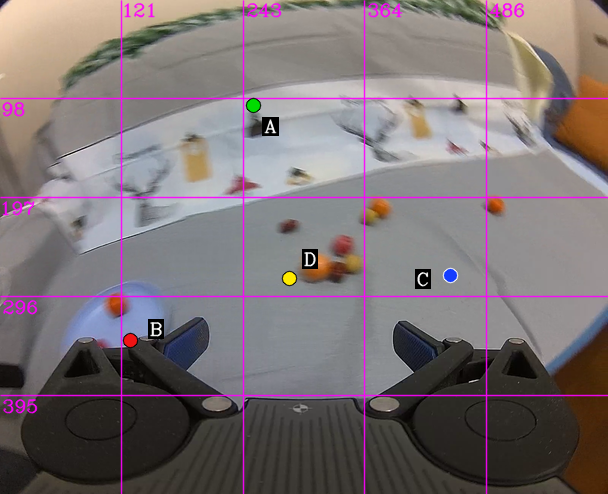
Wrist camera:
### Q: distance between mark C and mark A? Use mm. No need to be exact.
583 mm

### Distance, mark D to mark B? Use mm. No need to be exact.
255 mm

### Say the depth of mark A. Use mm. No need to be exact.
630 mm

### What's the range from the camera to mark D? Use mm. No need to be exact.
414 mm

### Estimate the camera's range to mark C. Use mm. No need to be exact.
365 mm

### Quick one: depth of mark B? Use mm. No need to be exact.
338 mm

